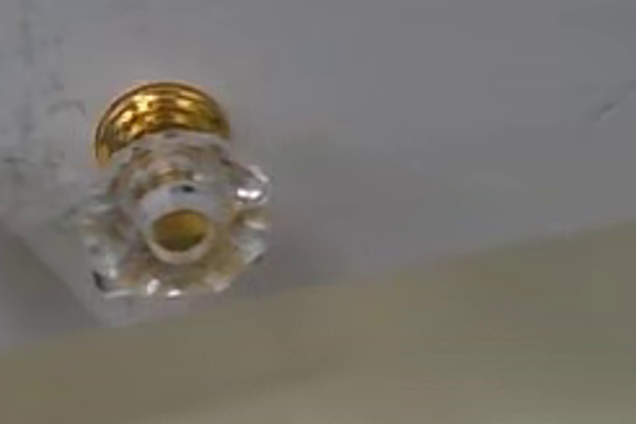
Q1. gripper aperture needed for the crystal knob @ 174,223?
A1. approximately 1.8 cm

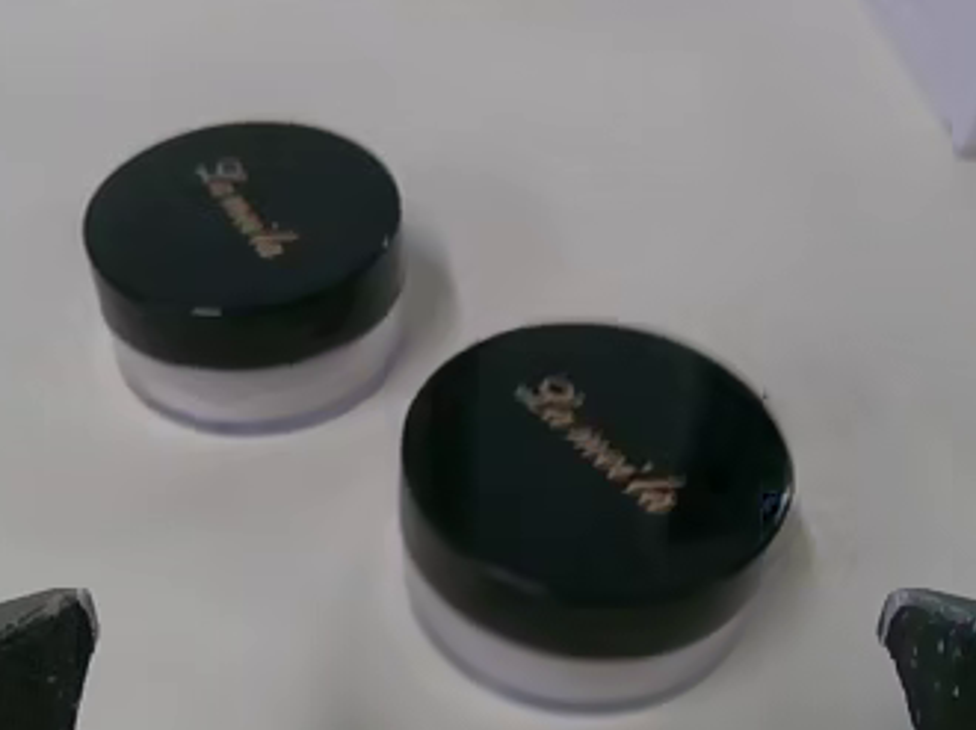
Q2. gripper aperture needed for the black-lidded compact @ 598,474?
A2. approximately 4.8 cm

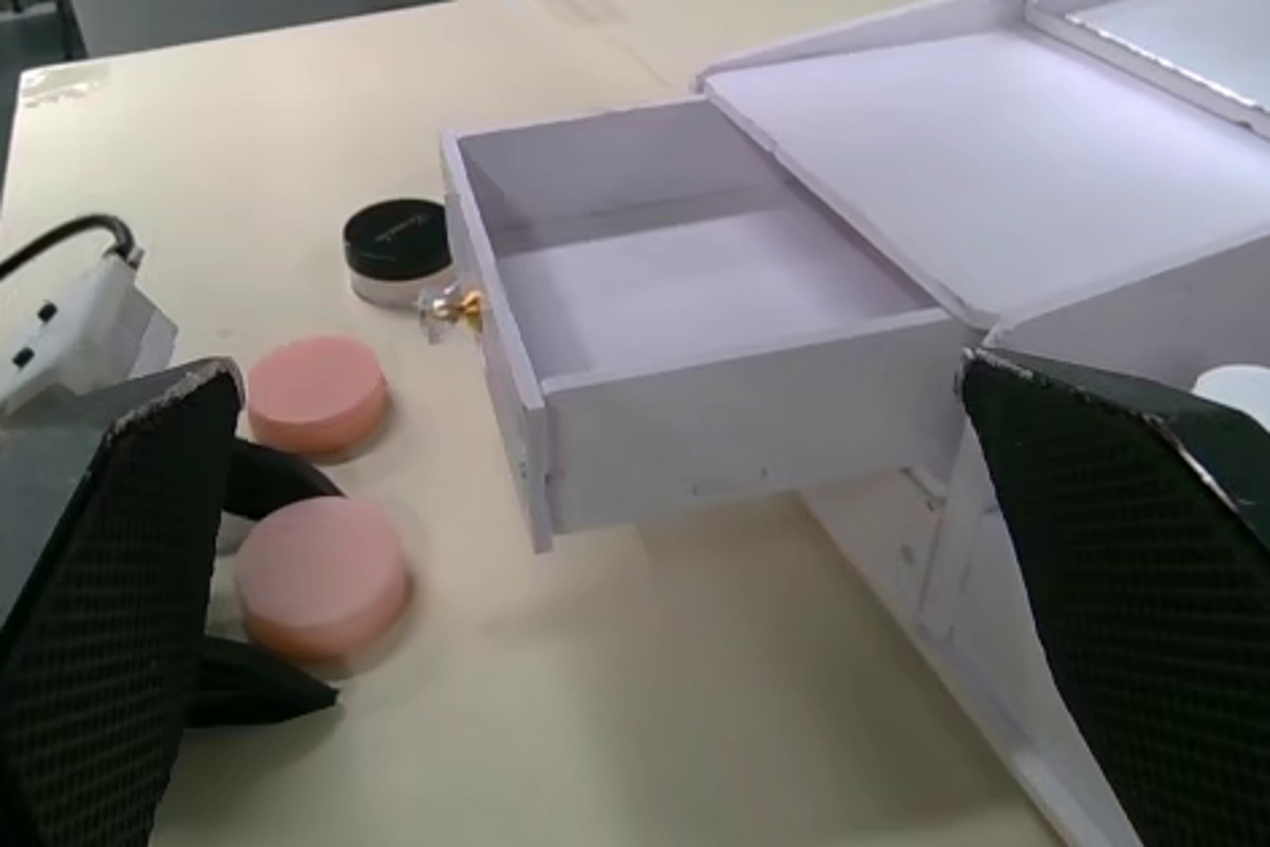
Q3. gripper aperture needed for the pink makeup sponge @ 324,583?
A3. approximately 4.8 cm

